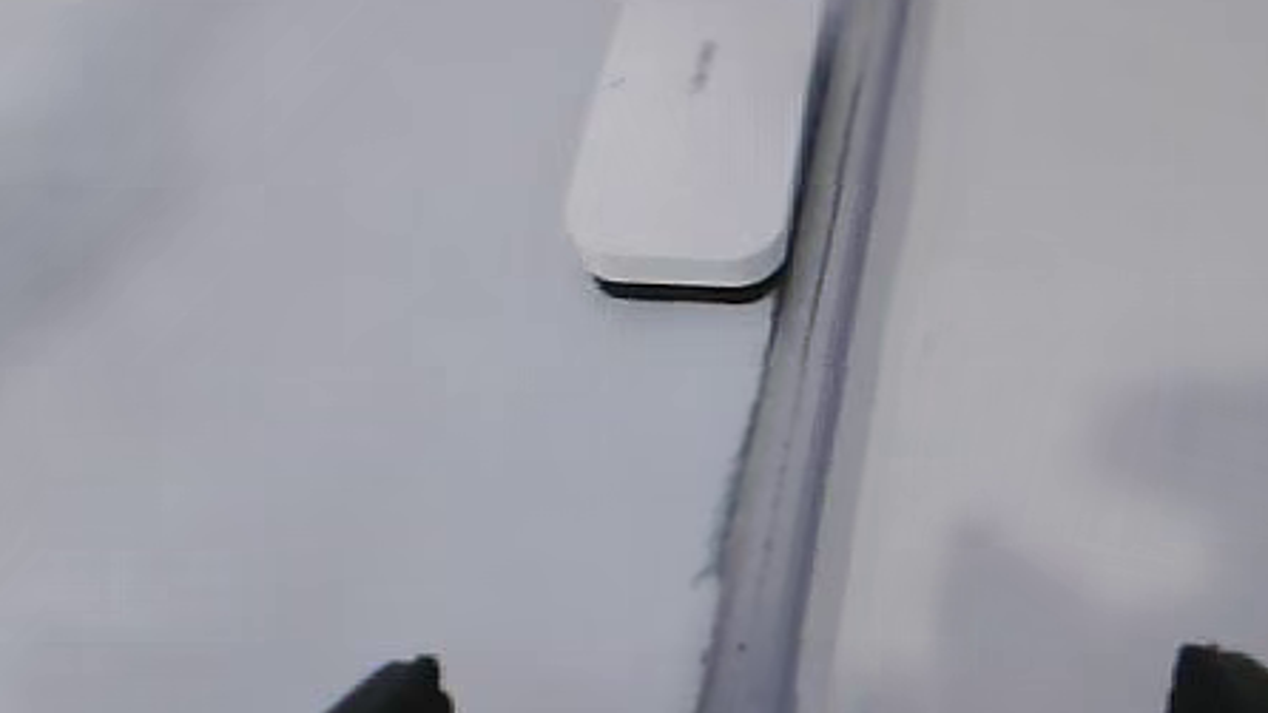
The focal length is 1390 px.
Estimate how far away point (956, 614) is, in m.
0.354
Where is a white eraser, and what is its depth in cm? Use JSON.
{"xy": [680, 205], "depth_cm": 39.4}
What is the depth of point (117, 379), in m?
0.395
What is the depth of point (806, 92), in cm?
41.8
